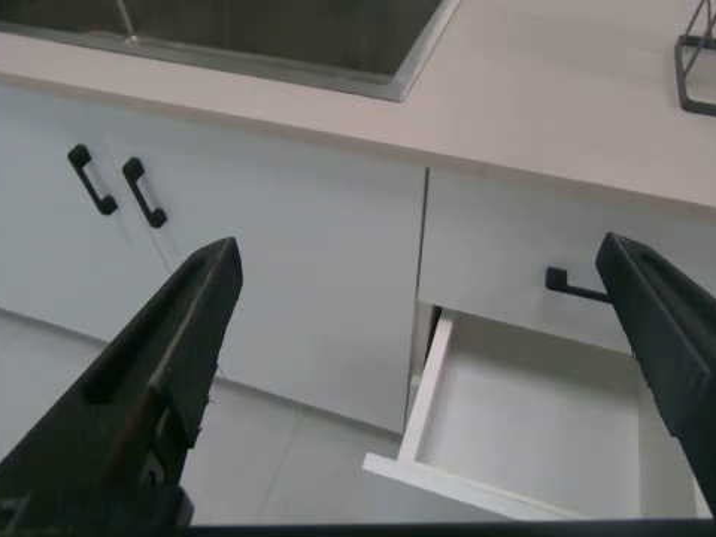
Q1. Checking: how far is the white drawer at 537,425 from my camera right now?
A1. around 26.7 in

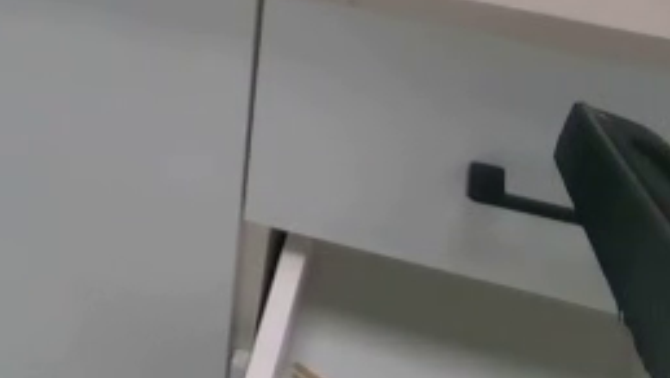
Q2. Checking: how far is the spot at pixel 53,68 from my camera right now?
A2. around 20.1 in

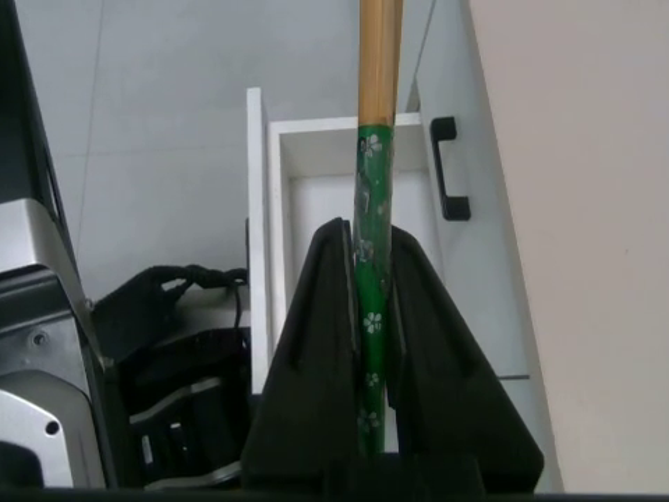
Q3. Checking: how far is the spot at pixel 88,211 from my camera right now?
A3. around 48.3 in

